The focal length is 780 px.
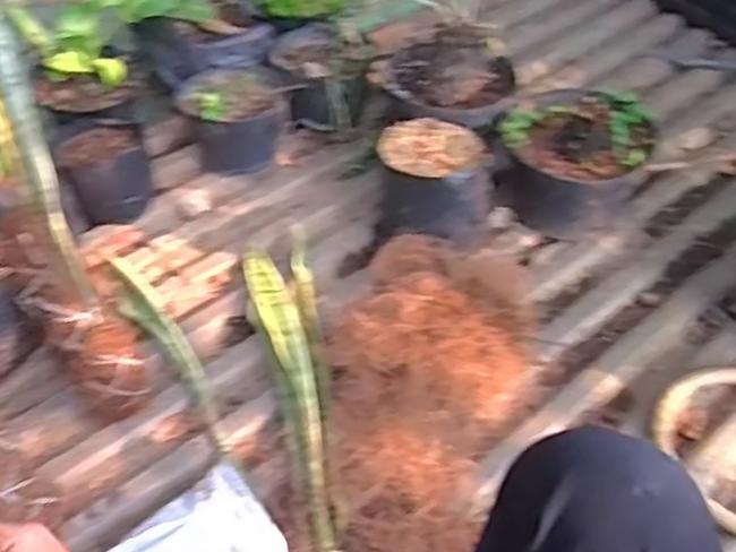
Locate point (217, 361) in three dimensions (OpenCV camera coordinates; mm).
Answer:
(-196, 111, 1021)

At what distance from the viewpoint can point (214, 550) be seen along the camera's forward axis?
0.780 metres

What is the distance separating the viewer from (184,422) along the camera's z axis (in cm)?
94.2

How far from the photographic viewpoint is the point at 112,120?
46.34 inches

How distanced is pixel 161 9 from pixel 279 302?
0.472m

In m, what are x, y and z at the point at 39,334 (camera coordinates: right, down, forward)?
(-0.404, 0.072, 0.962)

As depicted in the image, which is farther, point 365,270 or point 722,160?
point 722,160

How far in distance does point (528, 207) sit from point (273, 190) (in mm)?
389

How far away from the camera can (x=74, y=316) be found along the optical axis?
36.27 inches

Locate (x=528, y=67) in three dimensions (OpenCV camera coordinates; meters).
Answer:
(0.312, -0.406, 1.525)

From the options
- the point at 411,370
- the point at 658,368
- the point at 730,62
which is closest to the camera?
the point at 411,370

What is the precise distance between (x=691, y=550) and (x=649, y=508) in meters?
0.028

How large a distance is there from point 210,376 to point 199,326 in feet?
0.248

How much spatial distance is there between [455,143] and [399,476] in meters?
0.500

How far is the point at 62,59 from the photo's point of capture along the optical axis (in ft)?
3.807

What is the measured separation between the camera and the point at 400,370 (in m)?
0.918

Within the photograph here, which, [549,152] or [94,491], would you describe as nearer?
[94,491]

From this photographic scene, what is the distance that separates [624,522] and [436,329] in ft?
1.828

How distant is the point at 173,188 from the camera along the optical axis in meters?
1.221

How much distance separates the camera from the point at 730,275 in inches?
42.51

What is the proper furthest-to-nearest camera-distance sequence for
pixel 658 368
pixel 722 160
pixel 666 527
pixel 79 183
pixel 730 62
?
pixel 730 62, pixel 722 160, pixel 79 183, pixel 658 368, pixel 666 527

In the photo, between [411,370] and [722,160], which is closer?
[411,370]

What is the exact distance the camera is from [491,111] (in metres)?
1.105
